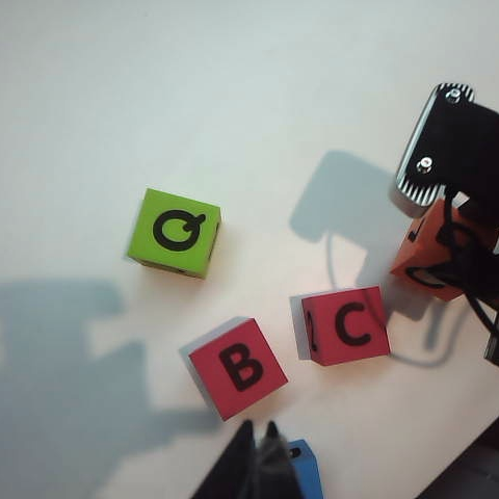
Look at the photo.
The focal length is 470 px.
What's the minimum gripper opening that fits around the lime-green cube (centimeters)? Round it. Write numbers in words. Five centimetres.
Along the viewing direction, how far away is the held orange block (centimeters)? Round it. Write numbers in words. Thirty-two centimetres.
